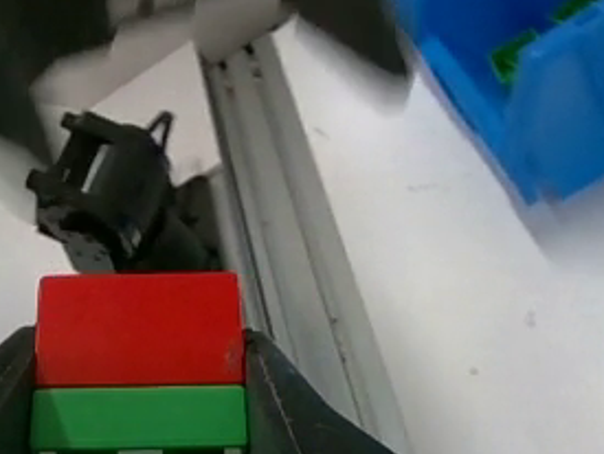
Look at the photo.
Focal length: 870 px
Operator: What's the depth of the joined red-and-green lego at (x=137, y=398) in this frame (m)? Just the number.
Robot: 0.121
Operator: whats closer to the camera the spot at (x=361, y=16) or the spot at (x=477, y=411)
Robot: spot at (x=361, y=16)
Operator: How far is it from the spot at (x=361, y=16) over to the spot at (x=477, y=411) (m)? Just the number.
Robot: 0.295
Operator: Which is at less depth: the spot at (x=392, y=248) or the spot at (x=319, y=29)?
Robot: spot at (x=319, y=29)
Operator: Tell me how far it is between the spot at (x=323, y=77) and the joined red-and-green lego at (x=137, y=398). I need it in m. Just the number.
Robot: 0.595
